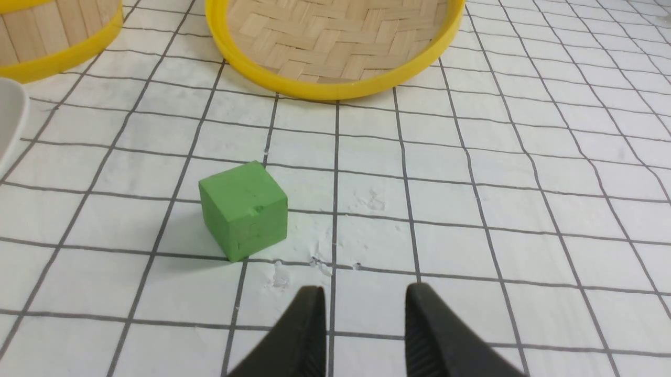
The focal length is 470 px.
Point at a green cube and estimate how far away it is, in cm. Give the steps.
Position in the image: (243, 210)
Opposite edges: (227, 170), (264, 249)
Size in pixels = sqrt((264 - 227)^2 + (249 - 170)^2) = 87 px
Actual size: about 4.7 cm
Distance = focal length * actual size / size in pixels = 470 * 4.7 / 87 = 25.4 cm
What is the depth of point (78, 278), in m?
0.24
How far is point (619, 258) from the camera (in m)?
0.29
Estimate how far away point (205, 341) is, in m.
0.22
